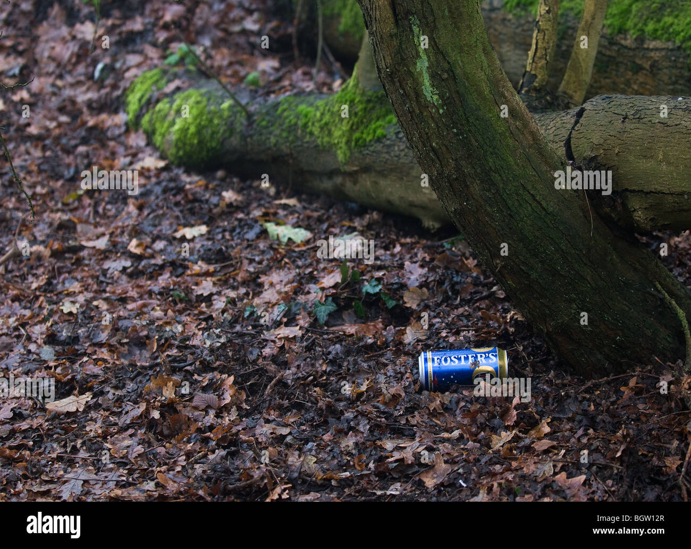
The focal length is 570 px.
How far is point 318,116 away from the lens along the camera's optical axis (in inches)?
256

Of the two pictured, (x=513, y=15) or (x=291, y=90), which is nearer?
(x=513, y=15)

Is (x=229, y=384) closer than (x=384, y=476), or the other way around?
(x=384, y=476)

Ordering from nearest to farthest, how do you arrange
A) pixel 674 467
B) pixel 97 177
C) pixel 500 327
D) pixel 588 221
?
pixel 674 467, pixel 588 221, pixel 500 327, pixel 97 177

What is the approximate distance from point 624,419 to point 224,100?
6043 millimetres

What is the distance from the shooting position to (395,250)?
5.61 meters

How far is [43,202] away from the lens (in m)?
7.00

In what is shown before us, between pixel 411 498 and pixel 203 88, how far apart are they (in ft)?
20.8

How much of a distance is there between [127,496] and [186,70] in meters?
6.61

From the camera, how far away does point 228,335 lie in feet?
15.5

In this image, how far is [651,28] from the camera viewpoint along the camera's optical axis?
17.6 ft

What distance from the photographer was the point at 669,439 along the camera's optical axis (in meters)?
3.21

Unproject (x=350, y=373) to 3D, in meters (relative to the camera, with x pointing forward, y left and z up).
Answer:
(4.25, -0.03, -0.74)

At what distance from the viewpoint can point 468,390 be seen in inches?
156

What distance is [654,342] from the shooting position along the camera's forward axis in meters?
3.74

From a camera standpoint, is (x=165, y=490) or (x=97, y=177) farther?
(x=97, y=177)

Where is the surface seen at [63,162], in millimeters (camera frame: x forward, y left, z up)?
(7730, 3842, 1528)

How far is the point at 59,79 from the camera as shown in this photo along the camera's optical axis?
9016mm

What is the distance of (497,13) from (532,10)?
0.41m

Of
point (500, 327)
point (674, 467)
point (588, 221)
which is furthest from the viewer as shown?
point (500, 327)

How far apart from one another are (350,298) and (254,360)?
101 cm

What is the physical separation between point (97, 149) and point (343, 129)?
12.7ft

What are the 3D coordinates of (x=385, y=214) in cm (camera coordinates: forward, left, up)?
(625, -44, 66)
